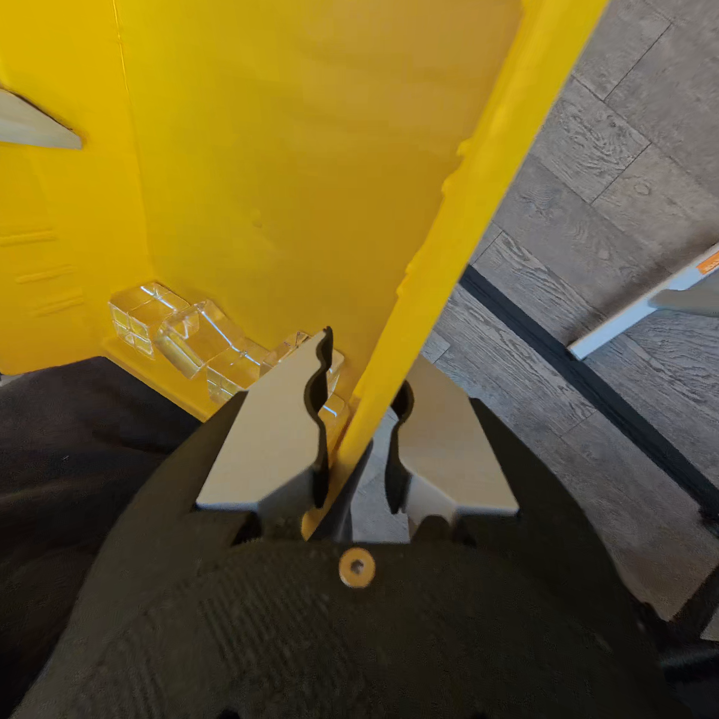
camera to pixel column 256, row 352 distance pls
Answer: From where the picture was taken, pixel column 256, row 352 is about 0.205 m away.
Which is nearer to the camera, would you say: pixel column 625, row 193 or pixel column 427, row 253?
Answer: Of pixel column 625, row 193 and pixel column 427, row 253, nearest the camera position is pixel column 427, row 253.
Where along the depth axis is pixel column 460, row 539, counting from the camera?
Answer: Seen from the camera, pixel column 460, row 539 lies at a depth of 0.064 m.
